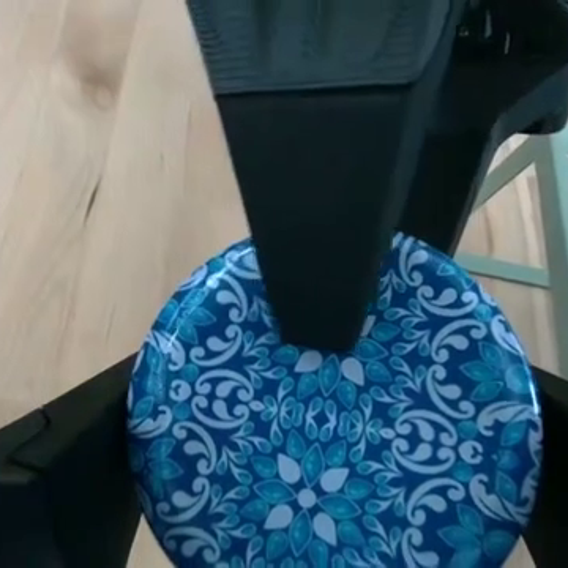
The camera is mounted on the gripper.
Operator: Current distance from fingertips to the blue patterned holder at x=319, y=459? Reply in plain English.
Robot: Measured at the fingertips, my distance to the blue patterned holder is 1.3 inches.
